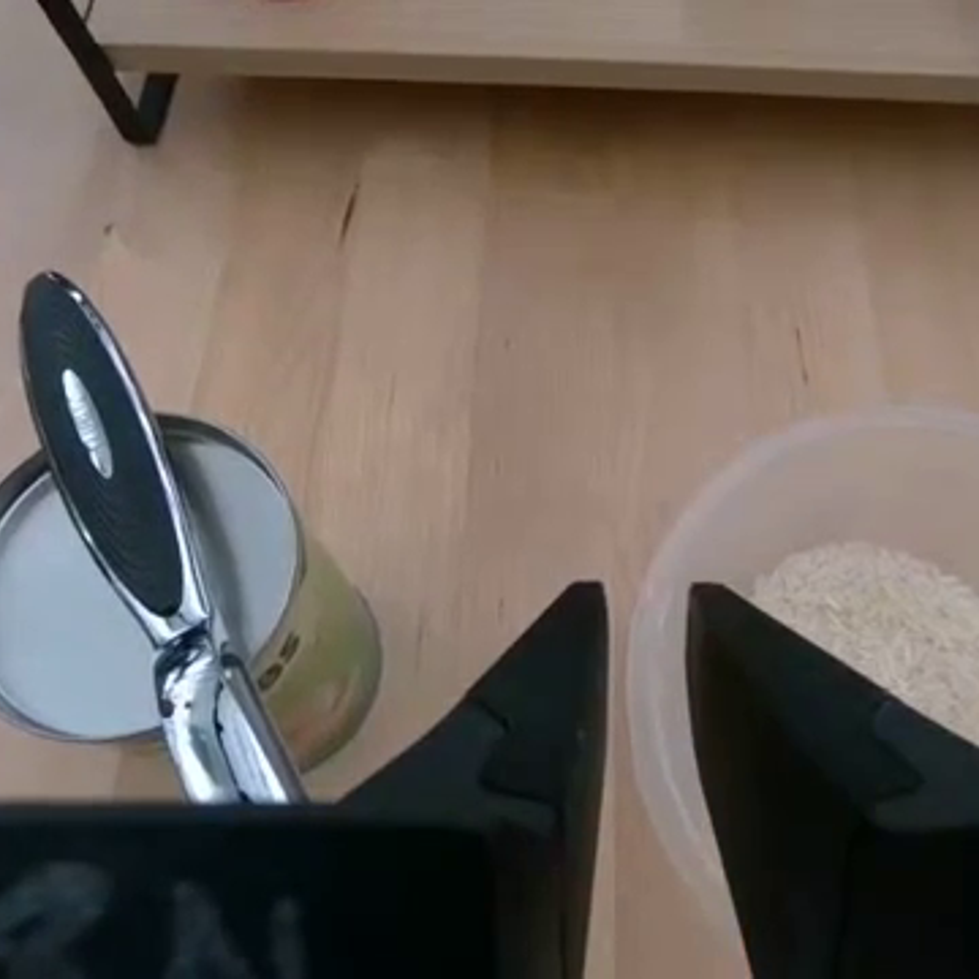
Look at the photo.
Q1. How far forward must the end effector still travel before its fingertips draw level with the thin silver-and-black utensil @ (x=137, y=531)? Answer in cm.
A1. 5.2 cm

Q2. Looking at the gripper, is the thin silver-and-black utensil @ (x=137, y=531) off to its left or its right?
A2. Left

